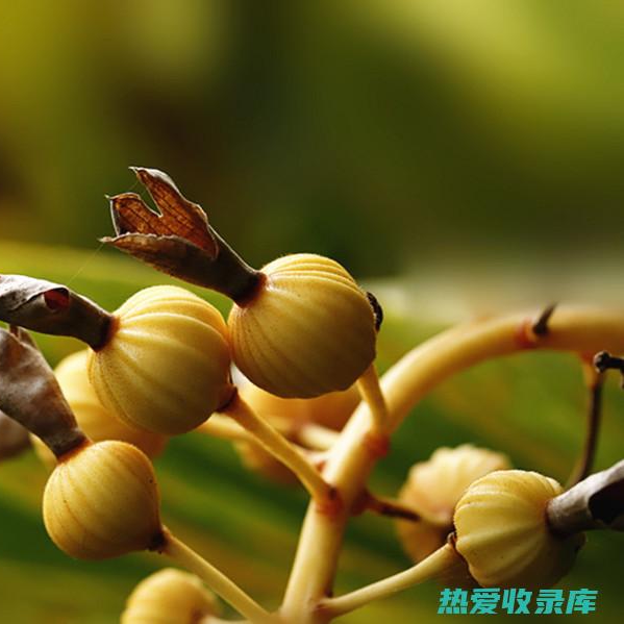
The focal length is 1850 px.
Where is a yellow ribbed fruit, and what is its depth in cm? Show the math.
Pixel: (164, 362)
Edges: (142, 428), (186, 291)
Span in the image = √((186 - 142)² + (428 - 291)²) = 144 px
True span ≈ 1.6 cm
Distance from the camera = focal length × true span / span in the image = 1850 × 1.6 / 144 = 20.6 cm
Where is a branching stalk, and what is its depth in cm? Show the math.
Pixel: (281, 451)
Edges: (230, 400), (334, 503)
Span in the image = √((334 - 230)² + (503 - 400)²) = 146 px
True span ≈ 1.7 cm
Distance from the camera = focal length × true span / span in the image = 1850 × 1.7 / 146 = 21.5 cm
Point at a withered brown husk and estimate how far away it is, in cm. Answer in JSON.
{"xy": [34, 304], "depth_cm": 19.1}
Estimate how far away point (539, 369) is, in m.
0.315
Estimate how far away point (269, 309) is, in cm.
20.0
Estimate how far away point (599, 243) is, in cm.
24.0
